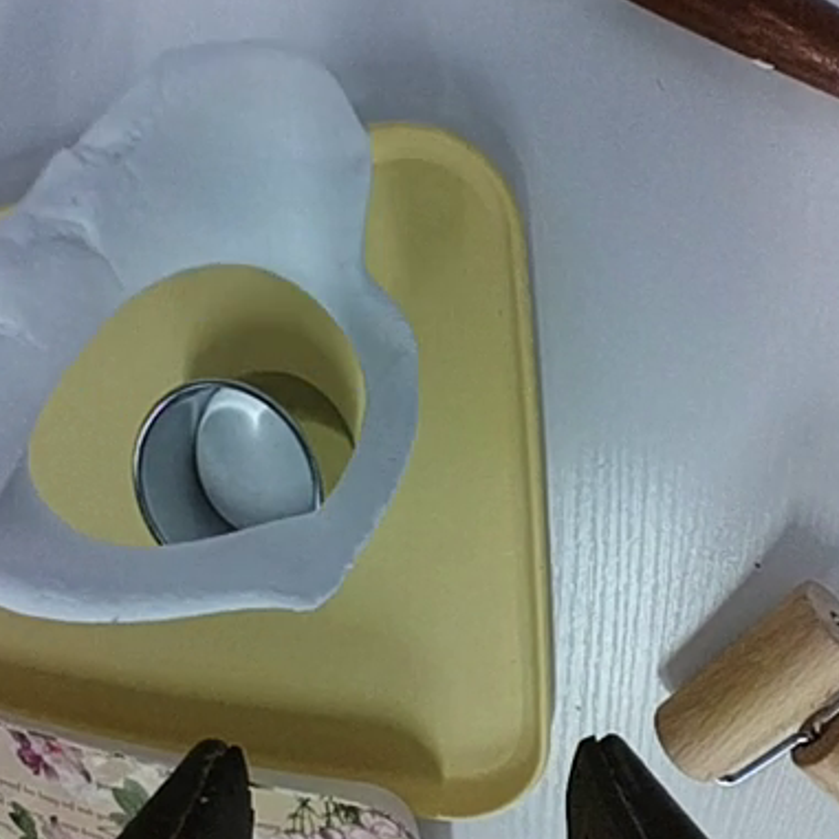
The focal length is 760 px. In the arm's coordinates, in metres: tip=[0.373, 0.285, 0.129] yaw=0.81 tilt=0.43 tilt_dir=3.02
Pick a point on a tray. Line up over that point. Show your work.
Tray: at (410, 685)
Where the gripper would land: (538, 513)
Offset right in the image ~ -0.038 m
Offset up in the image ~ -0.063 m
Image right, in the arm's axes = (cos(yaw), sin(yaw)) = (cos(0.81), sin(0.81)) = (0.689, 0.724)
Image up, in the arm's axes = (-sin(yaw), cos(yaw)) = (-0.724, 0.689)
Move = offset right * image right + offset up * image up = -0.038 * (0.689, 0.724) + (-0.063) * (-0.724, 0.689) = (0.019, -0.071) m
Goal = tip + move = (0.373, 0.285) + (0.019, -0.071) = (0.392, 0.214) m
Distance to move = sqrt(0.019**2 + (-0.071)**2) = 0.073 m
Lined up already (within 0.02 m)? 0.073 >= 0.02, so no
